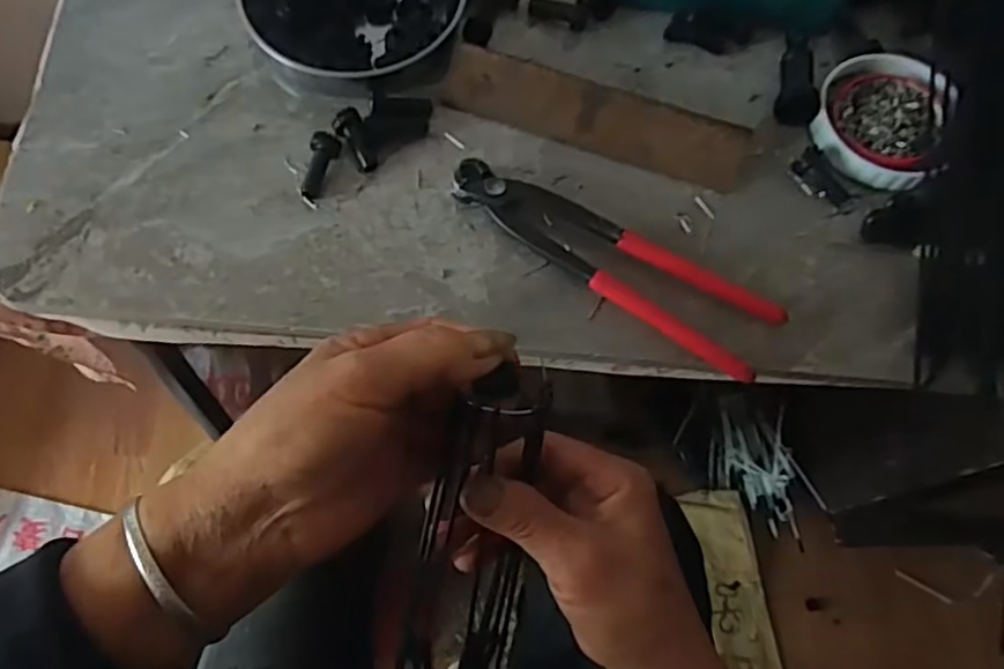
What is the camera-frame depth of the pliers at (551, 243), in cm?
40.5
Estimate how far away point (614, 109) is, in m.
0.423
